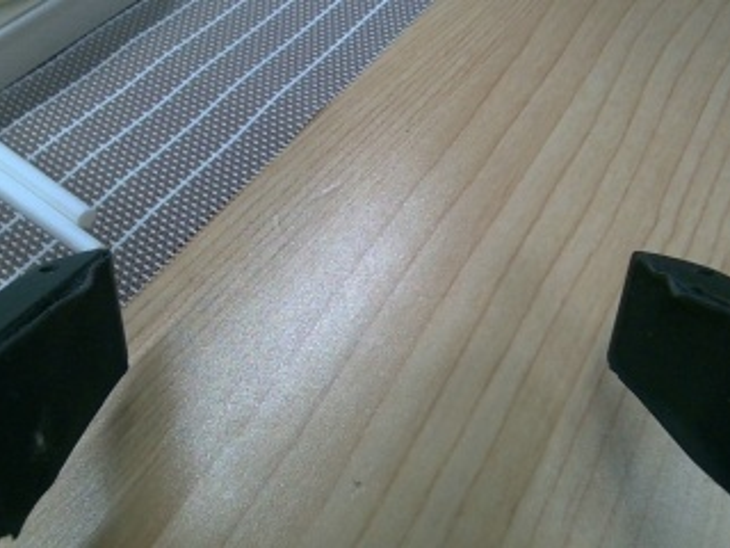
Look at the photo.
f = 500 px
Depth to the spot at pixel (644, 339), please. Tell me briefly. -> Approximately 0.084 metres.
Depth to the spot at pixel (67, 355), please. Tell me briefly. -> Approximately 0.068 metres.
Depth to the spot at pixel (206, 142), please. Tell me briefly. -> Approximately 0.130 metres.
